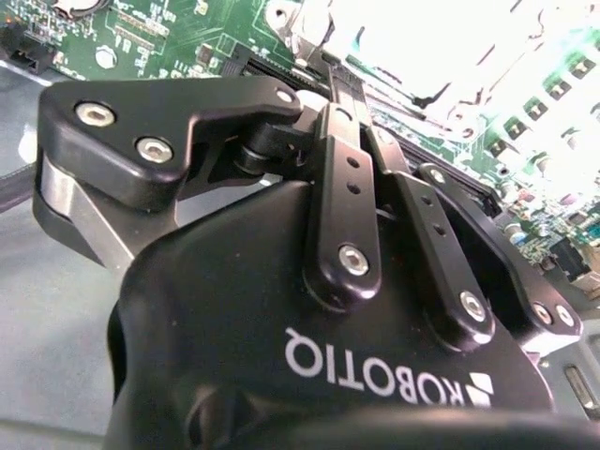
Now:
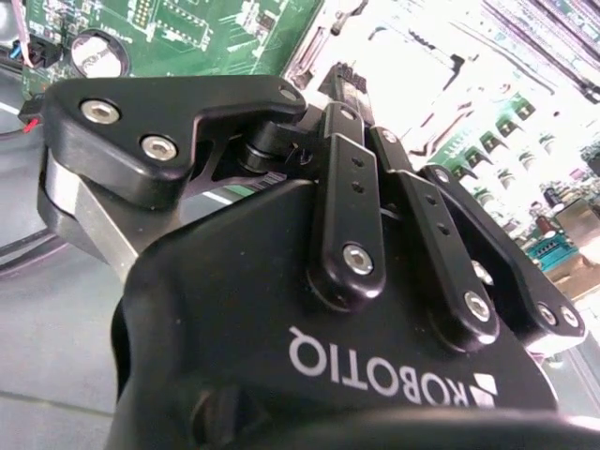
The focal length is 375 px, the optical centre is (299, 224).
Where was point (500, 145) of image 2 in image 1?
[571, 91]
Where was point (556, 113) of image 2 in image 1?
out of view
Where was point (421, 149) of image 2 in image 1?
[473, 98]
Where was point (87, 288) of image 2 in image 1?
[56, 261]
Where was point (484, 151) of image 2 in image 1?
[548, 101]
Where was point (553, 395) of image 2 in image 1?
on the gripper
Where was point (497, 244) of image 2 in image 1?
on the gripper
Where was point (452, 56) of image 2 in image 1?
out of view
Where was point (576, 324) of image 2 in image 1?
on the gripper
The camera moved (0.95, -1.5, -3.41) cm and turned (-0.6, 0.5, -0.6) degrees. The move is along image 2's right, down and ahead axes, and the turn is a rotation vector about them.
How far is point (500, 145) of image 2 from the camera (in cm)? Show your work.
Same point in image 1: (571, 91)
Lens distortion: small
Without the rotation = (571, 91) rotated by (0.6, -0.5, 0.6) degrees = (568, 90)
Parallax in x = 568 - 500 = 68 px
Pixels from centre = 568 - 299 = 269 px
Depth = (focal length * move right - pixels from centre * move ahead) / parallax = (375 * 0.95 - 269 * (-3.41)) / 68 = (356.25 - (-917.29)) / 68 = 1273.54 / 68 = 18.7 cm
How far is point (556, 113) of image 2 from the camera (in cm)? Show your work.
Same point in image 1: out of view, so can't triangulate
Depth ≈ 17.4 cm
